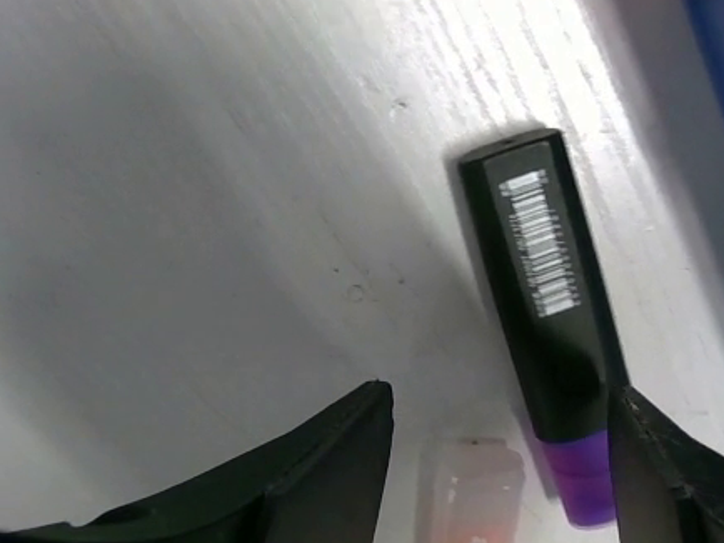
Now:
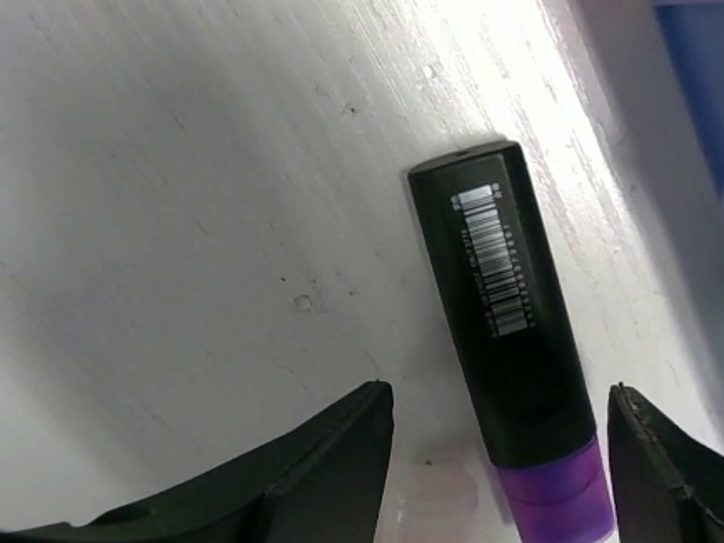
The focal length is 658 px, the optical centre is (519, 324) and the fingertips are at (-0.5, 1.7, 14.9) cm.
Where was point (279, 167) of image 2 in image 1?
[333, 161]
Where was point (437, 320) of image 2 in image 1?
[485, 303]
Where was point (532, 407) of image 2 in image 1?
[574, 383]
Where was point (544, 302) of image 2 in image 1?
[587, 281]
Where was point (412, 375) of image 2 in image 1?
[461, 356]
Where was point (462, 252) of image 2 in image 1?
[511, 236]
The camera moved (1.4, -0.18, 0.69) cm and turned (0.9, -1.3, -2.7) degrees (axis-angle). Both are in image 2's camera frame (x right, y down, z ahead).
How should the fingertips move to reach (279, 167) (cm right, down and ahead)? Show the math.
Same point in image 1: (333, 161)
Lens distortion: small
With the camera's turn undone = (333, 161) rotated by (-0.9, 1.3, 2.7) degrees = (357, 165)
Disparity in x = 357 - 279 = 78 px
Pixels from centre = 357 - 519 = -162 px
Depth = (focal length · move right - pixels from centre · move ahead) / disparity = (658 · 1.4 - (-162) · 0.69) / 78 = (921.2 - (-111.78)) / 78 = 1032.98 / 78 = 13.2 cm
Right of the camera = (x - centre x) · depth / focal length = (279 - 519) · 13.2 / 658 = -4.8 cm
Down from the camera = (y - centre y) · depth / focal length = (167 - 324) · 13.2 / 658 = -3.1 cm
From the fingertips = (right, down, depth) - fingertips = (-4.8, -3.1, 13.2) - (-0.5, 1.7, 14.9) = (-4.3, -4.8, -1.7) cm
Is that point where the fingertips would close? no
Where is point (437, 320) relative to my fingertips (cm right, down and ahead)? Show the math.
Same point in image 1: (485, 303)
Lens distortion: small
With the camera's turn undone = (485, 303) rotated by (-0.9, 1.3, 2.7) degrees = (501, 312)
Disparity in x = 501 - 437 = 64 px
Pixels from centre = 501 - 519 = -18 px
Depth = (focal length · move right - pixels from centre · move ahead) / disparity = (658 · 1.4 - (-18) · 0.69) / 64 = (921.2 - (-12.42)) / 64 = 933.62 / 64 = 14.6 cm
Right of the camera = (x - centre x) · depth / focal length = (437 - 519) · 14.6 / 658 = -1.8 cm
Down from the camera = (y - centre y) · depth / focal length = (320 - 324) · 14.6 / 658 = -0.1 cm
From the fingertips = (right, down, depth) - fingertips = (-1.8, -0.1, 14.6) - (-0.5, 1.7, 14.9) = (-1.3, -1.8, -0.3) cm
Is that point where the fingertips would close? maybe
